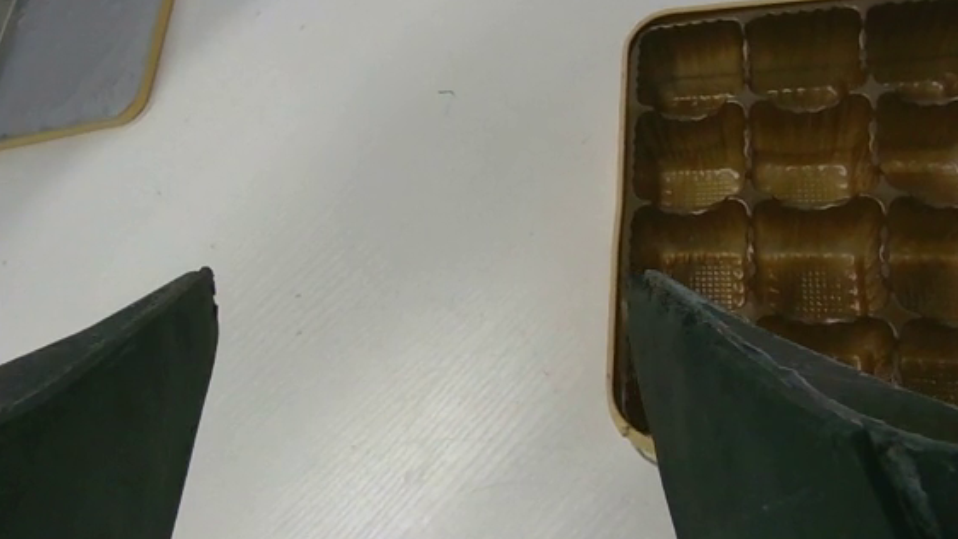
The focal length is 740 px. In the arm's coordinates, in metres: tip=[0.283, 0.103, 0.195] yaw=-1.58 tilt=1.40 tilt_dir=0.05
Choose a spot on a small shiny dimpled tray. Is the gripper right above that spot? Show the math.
Small shiny dimpled tray: pixel (890, 139)
Where the gripper would land: (575, 446)
Gap right in the picture: about 0.136 m
Gap up in the picture: about 0.097 m
Picture right, in the arm's axes = (cos(yaw), sin(yaw)) = (cos(-1.58), sin(-1.58)) = (-0.009, -1.000)
Picture up, in the arm's axes = (-sin(yaw), cos(yaw)) = (1.000, -0.009)
Move = gap right * picture right + gap up * picture up = 0.136 * (-0.009, -1.000) + 0.097 * (1.000, -0.009) = (0.096, -0.137) m
Target = tip + move = (0.283, 0.103) + (0.096, -0.137) = (0.379, -0.034) m
Length of the move = sqrt(0.096^2 + (-0.137)^2) = 0.167 m
Lined up (within 0.02 m)? 0.167 >= 0.02, so no
